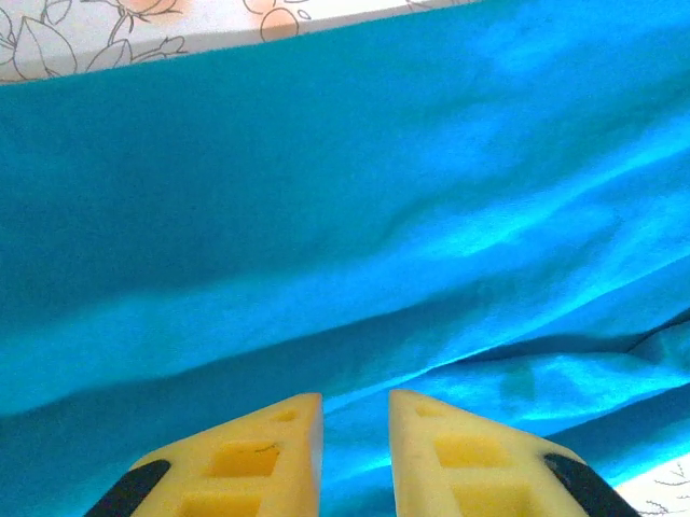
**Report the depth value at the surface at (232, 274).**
The depth is 13.5 cm.

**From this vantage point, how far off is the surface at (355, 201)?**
Roughly 13.8 cm.

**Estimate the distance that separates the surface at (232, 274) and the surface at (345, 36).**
Straight line: 8.3 cm.

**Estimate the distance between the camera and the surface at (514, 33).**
14.6 cm or so.

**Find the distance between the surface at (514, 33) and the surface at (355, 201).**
It's about 8.3 cm.

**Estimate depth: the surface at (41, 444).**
The depth is 12.8 cm.

